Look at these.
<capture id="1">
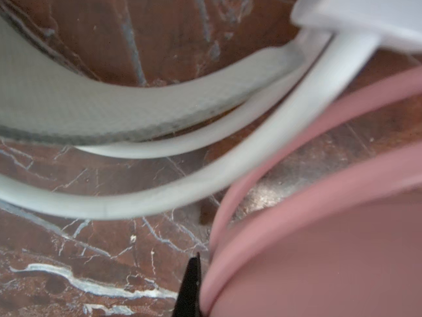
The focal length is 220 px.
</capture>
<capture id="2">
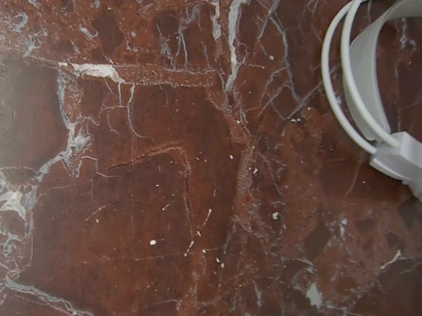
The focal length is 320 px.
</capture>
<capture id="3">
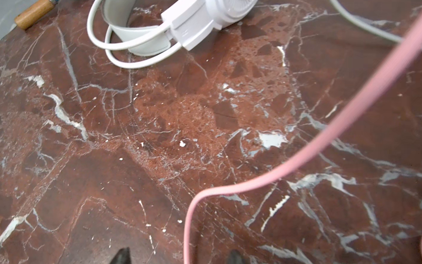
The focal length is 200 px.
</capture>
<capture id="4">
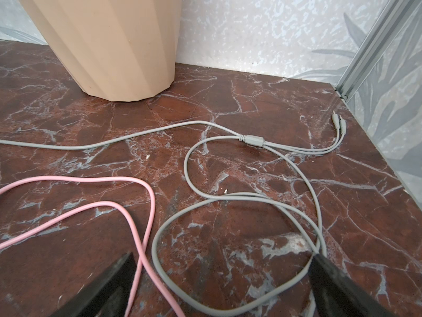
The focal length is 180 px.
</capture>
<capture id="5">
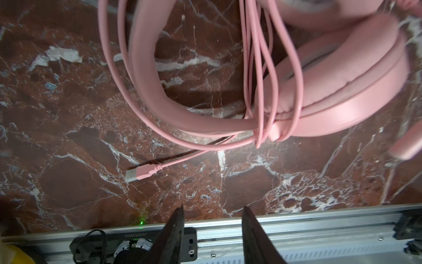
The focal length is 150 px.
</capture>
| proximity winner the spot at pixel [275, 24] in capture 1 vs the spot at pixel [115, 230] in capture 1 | The spot at pixel [275, 24] in capture 1 |
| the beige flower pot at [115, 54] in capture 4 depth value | 217 mm |
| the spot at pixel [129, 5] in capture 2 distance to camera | 267 mm |
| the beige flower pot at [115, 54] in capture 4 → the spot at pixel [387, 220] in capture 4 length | 366 mm |
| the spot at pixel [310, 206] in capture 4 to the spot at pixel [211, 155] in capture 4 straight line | 130 mm |
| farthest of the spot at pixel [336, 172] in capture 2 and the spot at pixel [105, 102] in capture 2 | The spot at pixel [336, 172] in capture 2 |
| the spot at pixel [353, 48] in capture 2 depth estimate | 324 mm |
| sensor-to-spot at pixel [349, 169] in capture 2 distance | 336 mm |
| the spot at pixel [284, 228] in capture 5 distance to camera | 280 mm |
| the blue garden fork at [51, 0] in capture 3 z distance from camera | 354 mm |
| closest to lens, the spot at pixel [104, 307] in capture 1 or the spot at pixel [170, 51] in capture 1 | The spot at pixel [170, 51] in capture 1 |
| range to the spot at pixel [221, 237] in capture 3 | 149 mm |
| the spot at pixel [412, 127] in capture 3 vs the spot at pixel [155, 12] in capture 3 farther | The spot at pixel [155, 12] in capture 3 |
